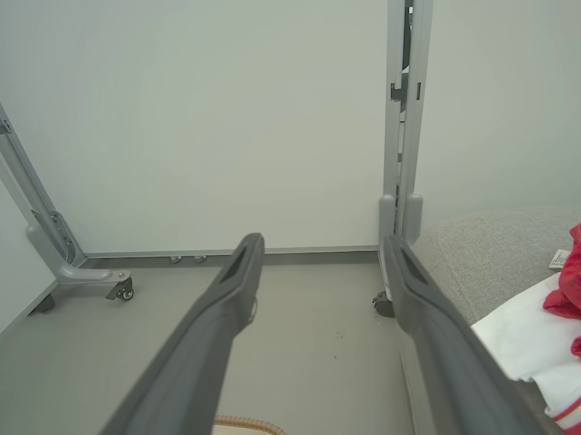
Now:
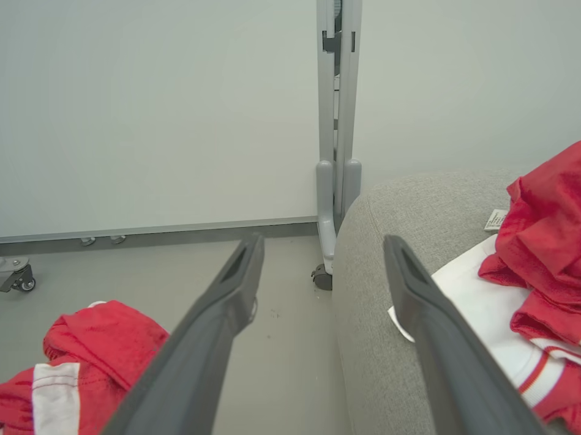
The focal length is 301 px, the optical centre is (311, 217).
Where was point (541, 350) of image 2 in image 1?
out of view
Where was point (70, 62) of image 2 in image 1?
[180, 114]
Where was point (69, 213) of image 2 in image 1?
[165, 235]
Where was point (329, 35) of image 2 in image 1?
[397, 87]
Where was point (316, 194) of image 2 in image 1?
[378, 225]
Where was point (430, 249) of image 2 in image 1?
[497, 283]
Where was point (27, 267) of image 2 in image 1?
[129, 279]
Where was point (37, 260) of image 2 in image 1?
[135, 273]
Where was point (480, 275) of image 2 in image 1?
[545, 308]
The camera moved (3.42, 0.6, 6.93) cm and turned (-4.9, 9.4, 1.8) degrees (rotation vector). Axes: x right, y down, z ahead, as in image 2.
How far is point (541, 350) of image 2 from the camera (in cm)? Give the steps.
Same point in image 1: out of view, so can't triangulate
Estimated depth: about 17.2 cm
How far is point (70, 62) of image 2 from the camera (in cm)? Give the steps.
Same point in image 1: (180, 114)
Lens distortion: too large to triangulate
Estimated depth: about 55.4 cm
